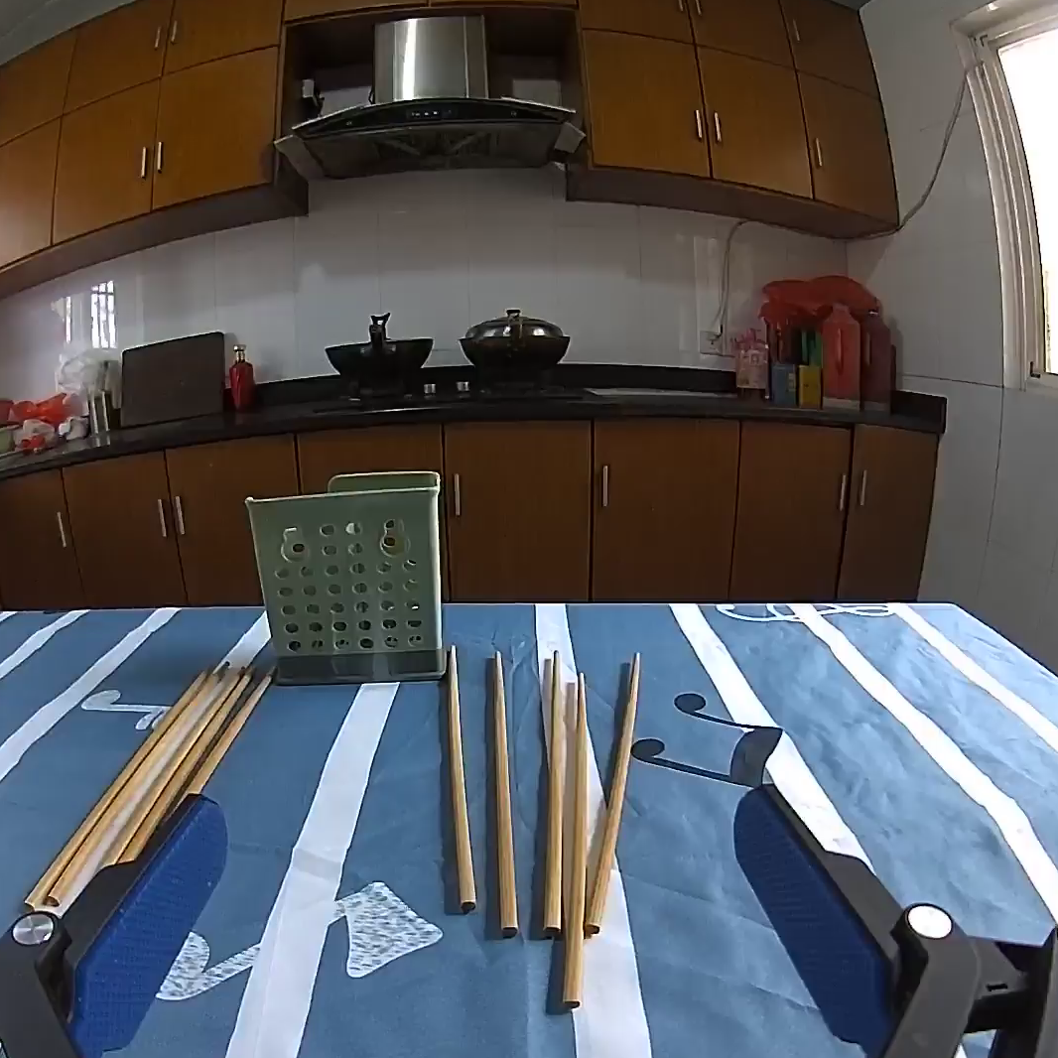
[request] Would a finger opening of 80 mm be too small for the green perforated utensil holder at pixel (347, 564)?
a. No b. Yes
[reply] b
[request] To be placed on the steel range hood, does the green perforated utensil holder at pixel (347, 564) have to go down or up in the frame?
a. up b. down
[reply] a
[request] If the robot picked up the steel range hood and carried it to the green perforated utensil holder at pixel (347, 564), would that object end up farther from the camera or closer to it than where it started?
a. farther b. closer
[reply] b
